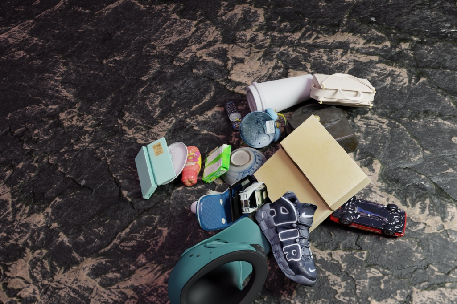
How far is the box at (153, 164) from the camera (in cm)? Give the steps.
Opposite edges: (164, 137), (145, 199)
Actual size across the line of sight ≈ 20.9 cm
Apparent size = sqrt((164 - 145)^2 + (199 - 137)^2) = 65 px
Focal length ≈ 410 px
Distance = focal length * actual size / apparent size = 410 * 20.9 / 65 = 131.8 cm
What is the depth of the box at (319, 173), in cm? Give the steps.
Opposite edges: (281, 140), (339, 207)
Actual size across the line of sight ≈ 24.3 cm
Apparent size = sqrt((339 - 281)^2 + (207 - 140)^2) = 89 px
Distance = focal length * actual size / apparent size = 410 * 24.3 / 89 = 111.9 cm
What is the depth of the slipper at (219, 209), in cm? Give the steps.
Opposite edges: (241, 183), (201, 228)
Actual size across the line of sight ≈ 16.0 cm
Apparent size = sqrt((241 - 201)^2 + (228 - 183)^2) = 60 px
Distance = focal length * actual size / apparent size = 410 * 16.0 / 60 = 109.3 cm
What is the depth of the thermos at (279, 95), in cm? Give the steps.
Opposite edges: (246, 99), (310, 90)
Actual size across the line of sight ≈ 21.8 cm
Apparent size = sqrt((310 - 246)^2 + (99 - 90)^2) = 65 px
Distance = focal length * actual size / apparent size = 410 * 21.8 / 65 = 137.5 cm
